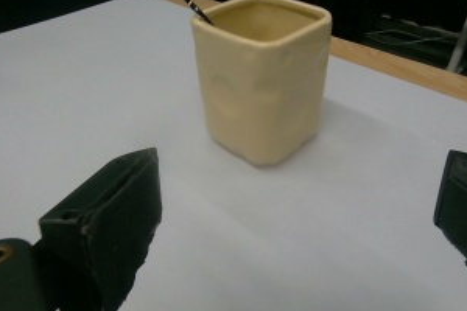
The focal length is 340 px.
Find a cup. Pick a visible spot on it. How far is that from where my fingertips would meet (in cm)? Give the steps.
Where the fingertips would meet: pixel (290, 171), depth ≈ 11.2 cm
Cup: pixel (263, 76), depth ≈ 22.0 cm
Ahead = object depth − fingertip depth = 22.0 − 11.2 = 10.8 cm
Right of the fingertips ≈ -0.9 cm
Down from the fingertips ≈ -5.5 cm
Total distance = √(ahead² + right² + down²) = √(10.8² + (-0.9)² + (-5.5)²) = 12.2 cm
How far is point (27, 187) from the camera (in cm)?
26.8
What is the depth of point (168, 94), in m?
0.368
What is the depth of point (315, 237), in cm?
23.3
